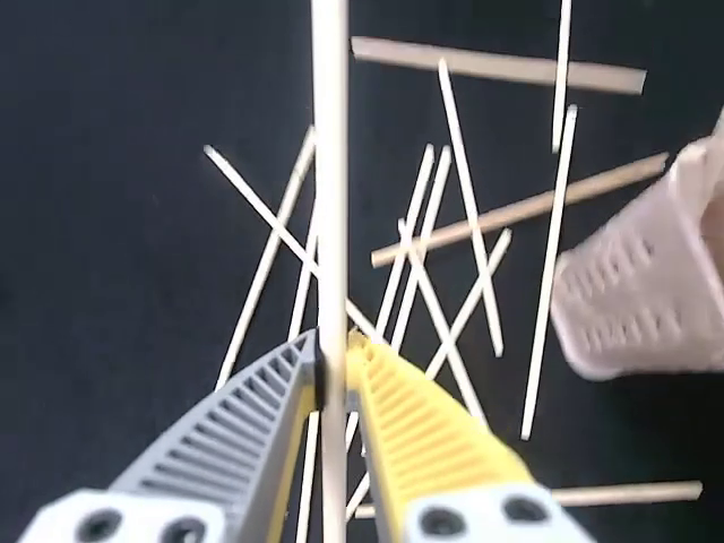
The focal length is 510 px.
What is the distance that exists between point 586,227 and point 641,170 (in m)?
0.053

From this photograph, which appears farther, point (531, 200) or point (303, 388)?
point (531, 200)

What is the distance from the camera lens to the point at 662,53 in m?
0.344

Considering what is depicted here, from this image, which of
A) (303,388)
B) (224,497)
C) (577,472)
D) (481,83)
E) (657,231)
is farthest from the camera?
(481,83)

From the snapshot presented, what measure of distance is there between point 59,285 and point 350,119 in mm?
229

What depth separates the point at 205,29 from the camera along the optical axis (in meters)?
0.385

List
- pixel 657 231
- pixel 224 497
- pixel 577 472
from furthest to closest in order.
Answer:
1. pixel 577 472
2. pixel 657 231
3. pixel 224 497

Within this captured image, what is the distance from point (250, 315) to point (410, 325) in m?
0.103

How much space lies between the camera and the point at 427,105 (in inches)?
13.93

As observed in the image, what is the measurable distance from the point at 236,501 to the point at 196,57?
36.8 centimetres

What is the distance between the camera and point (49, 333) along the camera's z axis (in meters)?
0.346

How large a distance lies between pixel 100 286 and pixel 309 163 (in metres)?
0.164

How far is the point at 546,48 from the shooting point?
0.356 metres

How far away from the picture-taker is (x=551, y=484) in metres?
0.294

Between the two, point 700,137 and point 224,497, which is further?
point 700,137

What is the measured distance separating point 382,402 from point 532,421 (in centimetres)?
22.6

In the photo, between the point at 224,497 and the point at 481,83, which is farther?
the point at 481,83

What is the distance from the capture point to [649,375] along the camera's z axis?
29.9cm

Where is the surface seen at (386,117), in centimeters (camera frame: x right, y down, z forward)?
(2.5, -10.1, 35.4)

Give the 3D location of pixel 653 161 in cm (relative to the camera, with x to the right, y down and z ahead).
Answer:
(19.2, -6.5, 32.8)

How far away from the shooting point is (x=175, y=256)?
1.140ft

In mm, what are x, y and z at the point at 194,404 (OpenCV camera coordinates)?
(-99, 88, 326)

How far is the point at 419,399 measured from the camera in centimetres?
10.7
